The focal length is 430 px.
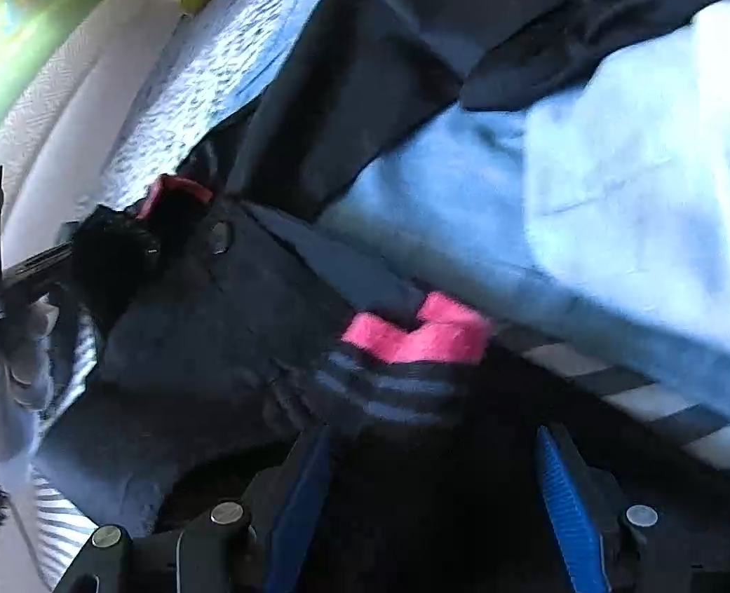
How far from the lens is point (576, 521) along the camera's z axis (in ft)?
0.22

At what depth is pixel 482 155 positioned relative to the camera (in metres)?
0.17

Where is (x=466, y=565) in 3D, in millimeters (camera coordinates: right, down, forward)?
(28, 82, 112)

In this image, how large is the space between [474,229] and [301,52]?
18.2 centimetres

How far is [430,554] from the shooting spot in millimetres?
111

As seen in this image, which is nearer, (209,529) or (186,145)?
(209,529)

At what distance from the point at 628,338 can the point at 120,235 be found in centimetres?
29.5

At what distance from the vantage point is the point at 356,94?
237mm

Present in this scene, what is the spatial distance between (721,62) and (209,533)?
0.16 meters

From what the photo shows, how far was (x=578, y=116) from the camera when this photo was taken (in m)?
0.13

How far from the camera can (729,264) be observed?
7.6cm

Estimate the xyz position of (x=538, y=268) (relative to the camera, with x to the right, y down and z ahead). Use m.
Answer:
(0.058, -0.010, 0.139)

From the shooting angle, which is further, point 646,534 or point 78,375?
point 78,375

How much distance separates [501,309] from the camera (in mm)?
143

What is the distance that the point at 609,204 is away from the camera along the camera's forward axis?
0.11 metres

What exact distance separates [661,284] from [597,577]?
8.0 centimetres

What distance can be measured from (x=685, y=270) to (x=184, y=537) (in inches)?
5.05

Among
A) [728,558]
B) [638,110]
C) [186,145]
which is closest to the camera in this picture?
[728,558]

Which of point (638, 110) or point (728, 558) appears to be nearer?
point (728, 558)

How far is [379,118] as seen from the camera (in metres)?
0.22

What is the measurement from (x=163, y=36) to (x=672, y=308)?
6.425 feet

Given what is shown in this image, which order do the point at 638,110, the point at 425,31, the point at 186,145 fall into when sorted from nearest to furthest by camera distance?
the point at 638,110, the point at 425,31, the point at 186,145

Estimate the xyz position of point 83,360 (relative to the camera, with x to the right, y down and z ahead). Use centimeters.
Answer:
(-39.3, 8.0, 50.7)
